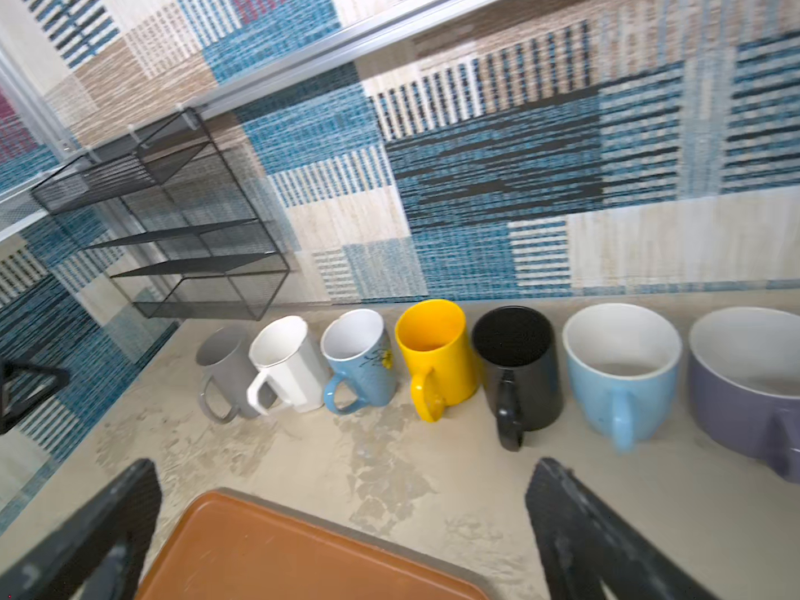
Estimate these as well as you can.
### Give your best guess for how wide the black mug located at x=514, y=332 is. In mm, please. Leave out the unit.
69

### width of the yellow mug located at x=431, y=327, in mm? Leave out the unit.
71

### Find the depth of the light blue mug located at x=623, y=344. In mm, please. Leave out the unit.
361

